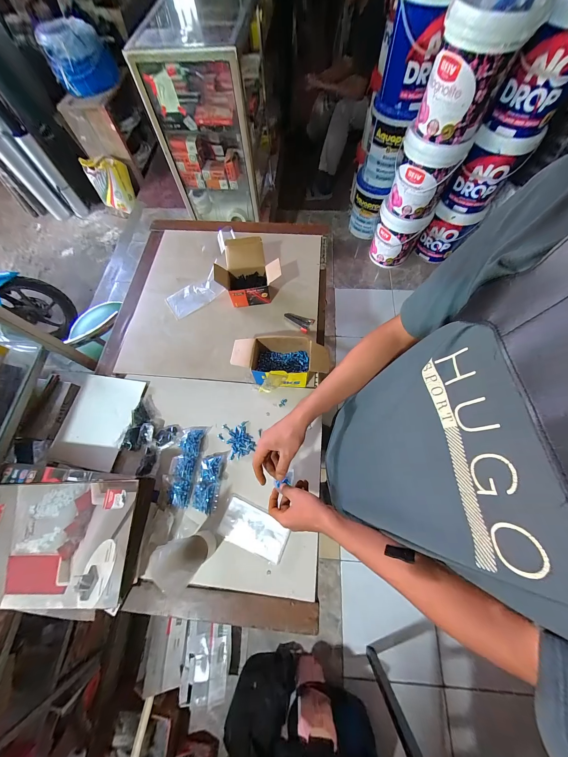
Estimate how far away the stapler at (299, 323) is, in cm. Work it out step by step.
Edge pixels: (284, 314), (313, 324)
Actual span ≈ 9.7 cm
Apparent span = √((313 − 284)² + (324 − 314)²) = 31 px
Focal length ≈ 250 px
Distance from the camera = focal length × actual span ÷ apparent span = 250 × 9.7 ÷ 31 = 78.2 cm
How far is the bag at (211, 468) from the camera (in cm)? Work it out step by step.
Edge pixels: (213, 454), (213, 480)
Actual span ≈ 6.6 cm
Apparent span = 480 − 454 = 26 px
Distance from the camera = focal length × actual span ÷ apparent span = 250 × 6.6 ÷ 26 = 63.5 cm
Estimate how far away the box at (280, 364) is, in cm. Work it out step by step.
Edge pixels: (229, 362), (330, 359)
Actual span ≈ 27.5 cm
Apparent span = √((330 − 229)² + (362 − 359)²) = 101 px
Distance from the camera = focal length × actual span ÷ apparent span = 250 × 27.5 ÷ 101 = 68.1 cm
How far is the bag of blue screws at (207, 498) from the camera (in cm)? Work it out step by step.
Edge pixels: (212, 482), (204, 514)
Actual span ≈ 7.8 cm
Apparent span = √((212 − 204)² + (514 − 482)²) = 33 px
Distance from the camera = focal length × actual span ÷ apparent span = 250 × 7.8 ÷ 33 = 59.1 cm
